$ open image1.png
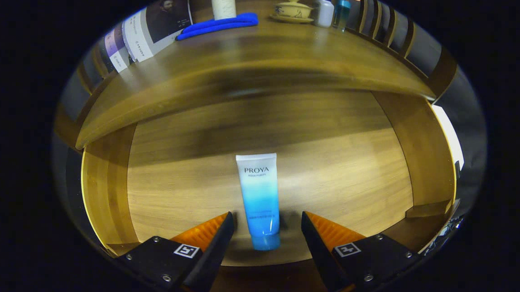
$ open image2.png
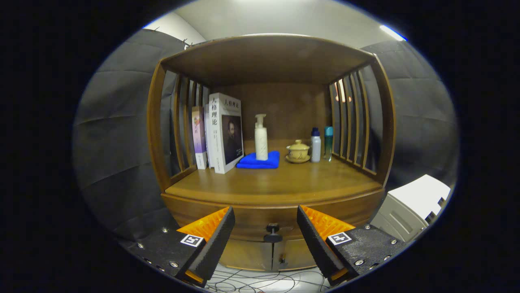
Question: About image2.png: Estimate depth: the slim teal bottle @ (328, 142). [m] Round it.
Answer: 0.46

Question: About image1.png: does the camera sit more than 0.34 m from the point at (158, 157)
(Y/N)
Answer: N

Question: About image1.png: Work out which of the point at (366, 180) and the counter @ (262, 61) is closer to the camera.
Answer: counter @ (262, 61)

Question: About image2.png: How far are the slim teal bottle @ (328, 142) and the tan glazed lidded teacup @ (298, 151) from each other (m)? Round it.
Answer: 0.14

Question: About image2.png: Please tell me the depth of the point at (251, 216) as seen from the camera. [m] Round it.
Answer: 0.23

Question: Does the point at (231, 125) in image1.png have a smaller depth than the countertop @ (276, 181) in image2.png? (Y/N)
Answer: Y

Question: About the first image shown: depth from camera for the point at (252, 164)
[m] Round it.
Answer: 0.17

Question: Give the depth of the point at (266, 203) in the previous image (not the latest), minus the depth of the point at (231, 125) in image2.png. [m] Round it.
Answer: -0.27

